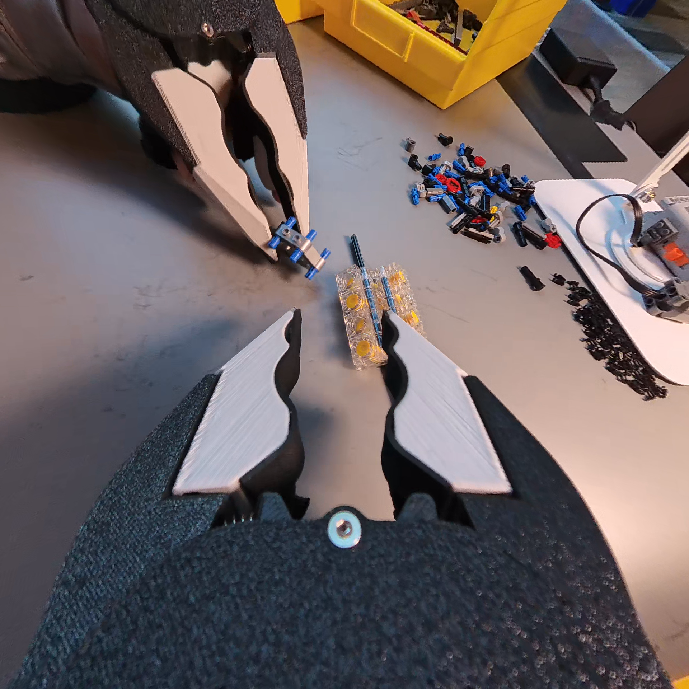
Query: What is the direct line distance between the yellow bin at (429, 56) and the grey table at (112, 335)? Reply in plain English.
Result: approx 38.5 cm
Query: Could you check which is nearer to the camera, the yellow bin at (429, 56) or the grey table at (112, 335)? Reply in plain English.
Result: The grey table is the nearer one.
Query: Find which of the spot at pixel (48, 369) and the spot at pixel (671, 352) lies farther from the camera. Reply in plain English.
Result: The spot at pixel (671, 352) is more distant.
Query: Which has the larger distance to the camera, the spot at pixel (684, 665) or the spot at pixel (515, 178)? Reply in plain English.
Result: The spot at pixel (515, 178), I'd say.
